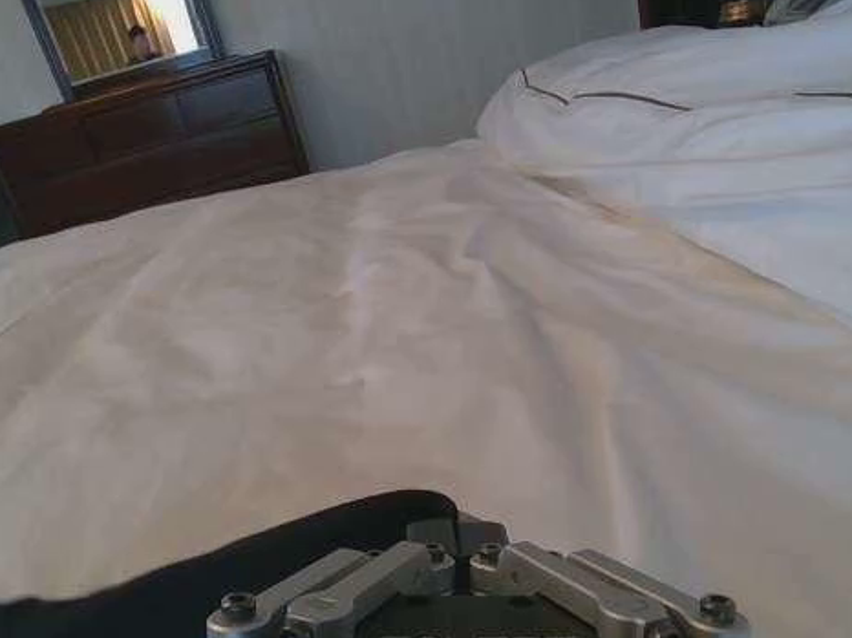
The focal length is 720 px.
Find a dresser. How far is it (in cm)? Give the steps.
Location: (203, 130)
Edges: (1, 183), (292, 110)
Size in the image = √((292 - 1)² + (183 - 110)²) = 300 px
Physical size ≈ 108.8 cm
Depth = focal length · physical size / size in the image = 720 · 108.8 / 300 = 261.1 cm
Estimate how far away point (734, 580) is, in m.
0.251
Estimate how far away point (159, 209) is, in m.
1.255
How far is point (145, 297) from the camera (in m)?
0.749
